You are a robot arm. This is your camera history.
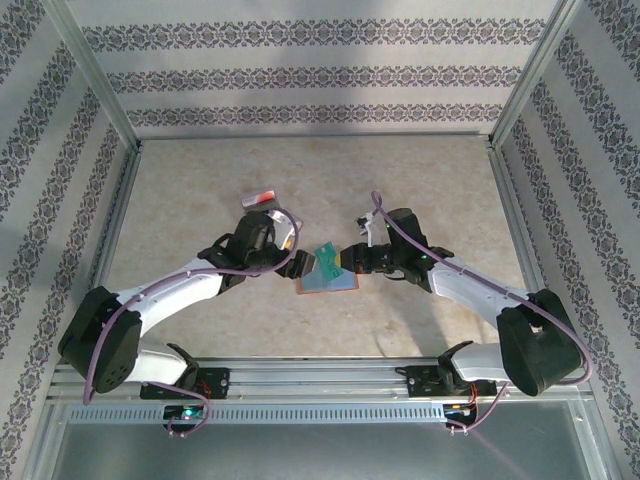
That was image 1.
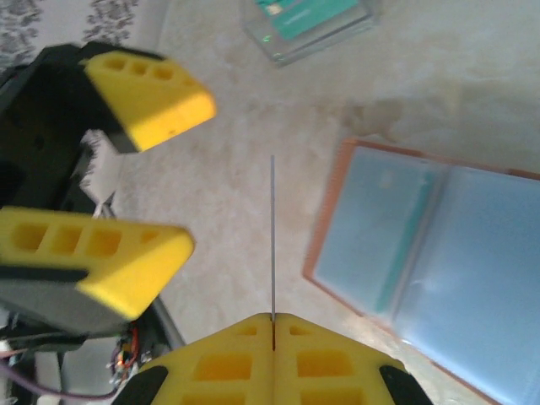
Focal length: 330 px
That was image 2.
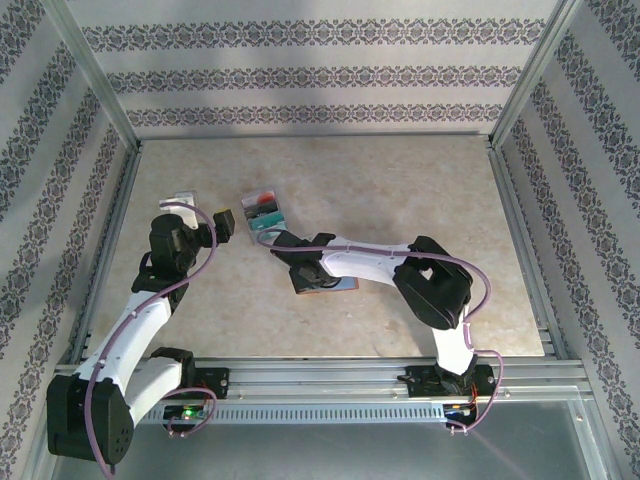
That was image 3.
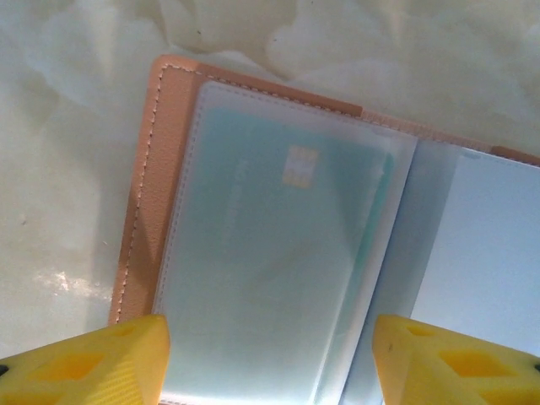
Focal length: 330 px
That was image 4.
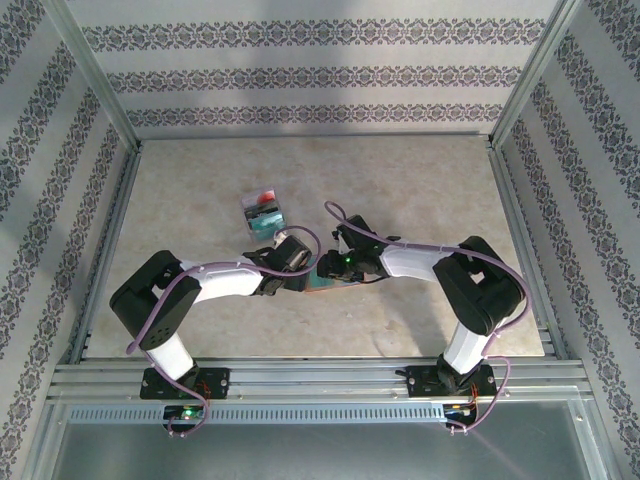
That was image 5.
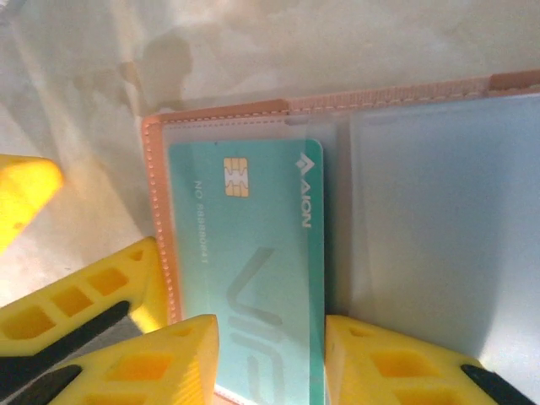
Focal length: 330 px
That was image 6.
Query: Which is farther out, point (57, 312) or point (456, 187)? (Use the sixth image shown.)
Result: Point (57, 312)
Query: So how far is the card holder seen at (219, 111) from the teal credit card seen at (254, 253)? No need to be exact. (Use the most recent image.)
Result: 44 millimeters
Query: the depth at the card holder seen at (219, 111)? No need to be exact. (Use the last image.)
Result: 102 millimeters
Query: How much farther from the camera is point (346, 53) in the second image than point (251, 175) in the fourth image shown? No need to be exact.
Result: 156 millimeters
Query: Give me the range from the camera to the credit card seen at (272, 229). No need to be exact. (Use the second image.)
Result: 268 millimeters
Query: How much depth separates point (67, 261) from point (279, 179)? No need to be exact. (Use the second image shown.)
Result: 178 millimeters
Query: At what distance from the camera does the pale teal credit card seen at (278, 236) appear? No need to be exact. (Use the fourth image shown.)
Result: 95 millimeters
